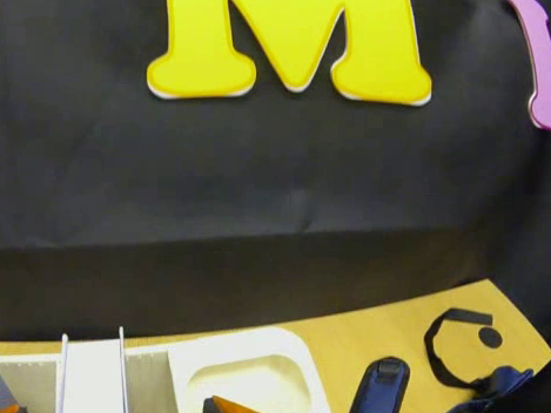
Give me the range from the camera to pixel (x=132, y=252).
About 39.4 cm.
Give me the range from the camera to pixel (x=154, y=67).
About 34.8 cm.
Give me the range from the camera to pixel (x=185, y=107).
About 37.2 cm.
